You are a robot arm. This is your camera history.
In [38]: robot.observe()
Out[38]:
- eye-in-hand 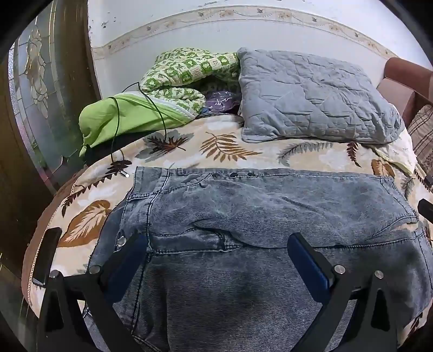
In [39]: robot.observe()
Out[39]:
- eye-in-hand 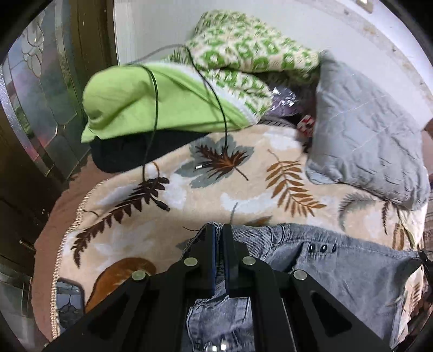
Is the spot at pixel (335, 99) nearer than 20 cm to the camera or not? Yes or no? No
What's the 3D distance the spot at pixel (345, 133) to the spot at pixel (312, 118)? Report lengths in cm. 13.1 cm
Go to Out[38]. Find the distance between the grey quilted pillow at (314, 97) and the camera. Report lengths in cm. 37.1 cm
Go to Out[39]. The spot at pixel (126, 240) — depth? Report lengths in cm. 22.4 cm
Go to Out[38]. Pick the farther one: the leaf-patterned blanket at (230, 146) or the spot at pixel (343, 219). The leaf-patterned blanket at (230, 146)
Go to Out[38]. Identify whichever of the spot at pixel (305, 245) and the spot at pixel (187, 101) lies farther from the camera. The spot at pixel (187, 101)
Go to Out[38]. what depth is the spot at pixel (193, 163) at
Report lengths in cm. 37.1 cm
